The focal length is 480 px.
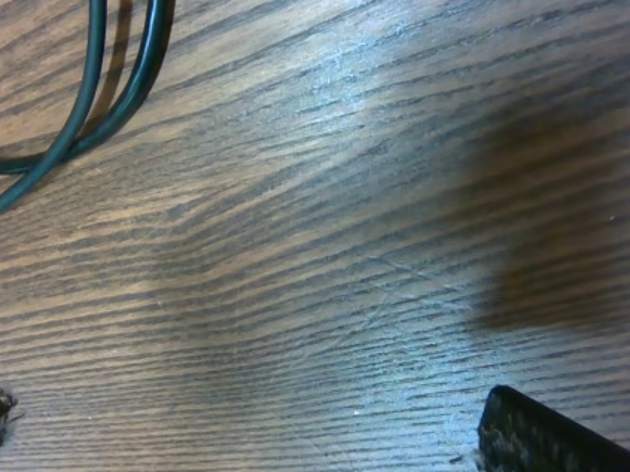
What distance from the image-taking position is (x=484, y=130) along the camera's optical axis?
105mm

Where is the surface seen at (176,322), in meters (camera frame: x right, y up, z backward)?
(-0.041, -0.026, -0.139)

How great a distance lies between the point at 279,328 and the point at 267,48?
7.1cm

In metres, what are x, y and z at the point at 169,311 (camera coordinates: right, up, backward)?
(-0.043, -0.022, -0.138)

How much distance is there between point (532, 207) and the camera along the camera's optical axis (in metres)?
0.108

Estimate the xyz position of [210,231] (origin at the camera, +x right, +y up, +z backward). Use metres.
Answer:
(-0.028, 0.001, -0.127)

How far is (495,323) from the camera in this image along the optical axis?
0.385ft

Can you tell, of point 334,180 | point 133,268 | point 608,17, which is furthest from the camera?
point 133,268

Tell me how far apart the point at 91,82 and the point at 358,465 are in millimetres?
127

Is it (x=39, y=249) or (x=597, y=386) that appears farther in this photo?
(x=39, y=249)

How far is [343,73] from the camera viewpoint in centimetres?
10.7

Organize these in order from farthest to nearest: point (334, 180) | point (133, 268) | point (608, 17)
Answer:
1. point (133, 268)
2. point (334, 180)
3. point (608, 17)

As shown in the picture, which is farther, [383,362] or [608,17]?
[383,362]

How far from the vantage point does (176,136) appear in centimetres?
12.1

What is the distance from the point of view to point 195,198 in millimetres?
125

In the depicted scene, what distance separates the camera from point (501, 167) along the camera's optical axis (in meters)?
0.107

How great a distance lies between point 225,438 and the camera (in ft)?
0.486

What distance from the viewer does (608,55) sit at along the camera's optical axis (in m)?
0.097

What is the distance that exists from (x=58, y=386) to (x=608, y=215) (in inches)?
6.62

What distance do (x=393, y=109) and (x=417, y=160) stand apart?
0.012 meters

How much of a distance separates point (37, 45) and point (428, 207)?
0.363ft

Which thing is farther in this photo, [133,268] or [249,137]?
[133,268]
